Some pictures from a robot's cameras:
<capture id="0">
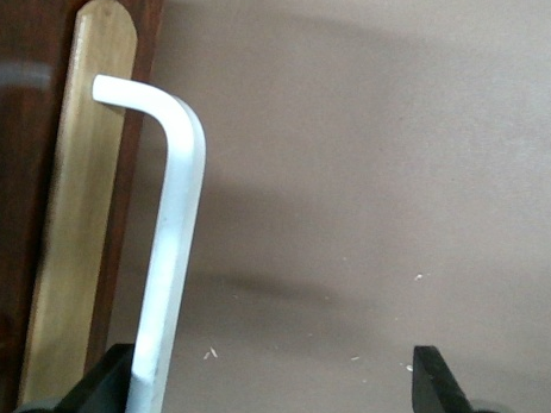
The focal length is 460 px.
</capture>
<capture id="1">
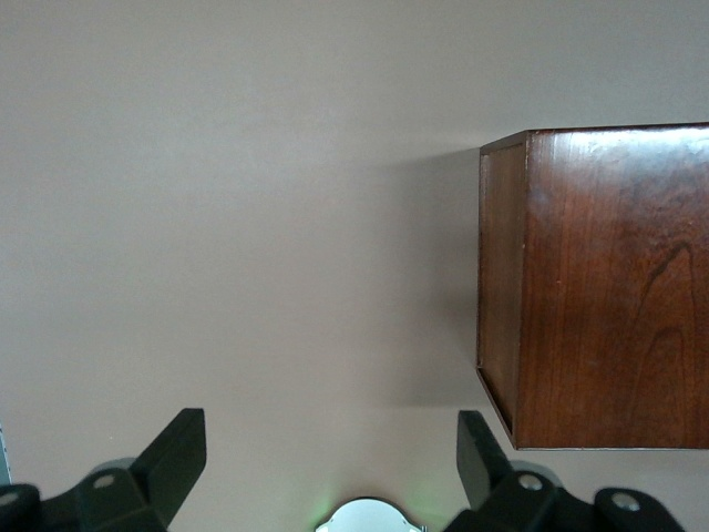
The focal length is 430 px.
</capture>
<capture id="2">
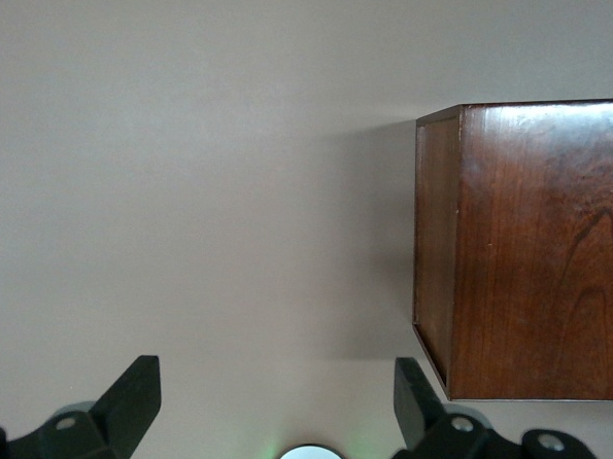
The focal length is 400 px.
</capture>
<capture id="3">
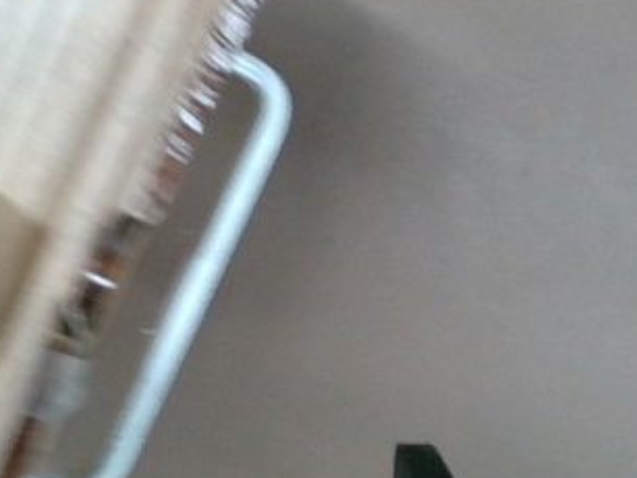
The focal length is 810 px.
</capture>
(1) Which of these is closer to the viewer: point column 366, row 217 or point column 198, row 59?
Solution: Point column 198, row 59.
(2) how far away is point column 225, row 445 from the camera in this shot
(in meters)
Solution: Approximately 0.436 m.
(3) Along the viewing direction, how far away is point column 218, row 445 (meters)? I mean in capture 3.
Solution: Approximately 0.435 m.
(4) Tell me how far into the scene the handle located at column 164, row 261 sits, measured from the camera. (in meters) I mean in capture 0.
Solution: Approximately 0.129 m.
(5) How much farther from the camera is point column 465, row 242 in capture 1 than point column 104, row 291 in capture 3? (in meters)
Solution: 0.410 m.
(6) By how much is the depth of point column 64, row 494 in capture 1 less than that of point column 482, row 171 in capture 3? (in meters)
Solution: 0.344 m.
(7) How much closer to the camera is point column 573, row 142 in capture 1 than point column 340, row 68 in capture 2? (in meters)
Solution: 0.203 m.
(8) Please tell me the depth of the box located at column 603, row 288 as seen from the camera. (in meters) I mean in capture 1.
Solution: Approximately 0.436 m.
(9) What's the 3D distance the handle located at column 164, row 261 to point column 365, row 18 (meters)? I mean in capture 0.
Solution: Approximately 0.194 m.
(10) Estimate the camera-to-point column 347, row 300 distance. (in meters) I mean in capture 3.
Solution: Approximately 0.440 m.
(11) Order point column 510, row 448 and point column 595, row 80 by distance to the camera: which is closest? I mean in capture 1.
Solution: Point column 595, row 80.
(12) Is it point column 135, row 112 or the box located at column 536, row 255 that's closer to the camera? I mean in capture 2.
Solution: The box located at column 536, row 255.
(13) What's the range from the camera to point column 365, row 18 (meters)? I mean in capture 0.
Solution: Approximately 0.256 m.
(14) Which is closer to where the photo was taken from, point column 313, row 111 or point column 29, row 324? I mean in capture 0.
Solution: Point column 29, row 324.
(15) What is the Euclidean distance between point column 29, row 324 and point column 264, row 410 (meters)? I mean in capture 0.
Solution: Approximately 0.188 m.
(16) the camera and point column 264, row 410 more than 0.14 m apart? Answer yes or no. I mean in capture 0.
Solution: Yes.
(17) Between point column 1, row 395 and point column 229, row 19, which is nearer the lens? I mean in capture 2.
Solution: Point column 229, row 19.
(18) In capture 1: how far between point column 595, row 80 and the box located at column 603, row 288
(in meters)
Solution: Approximately 0.333 m.
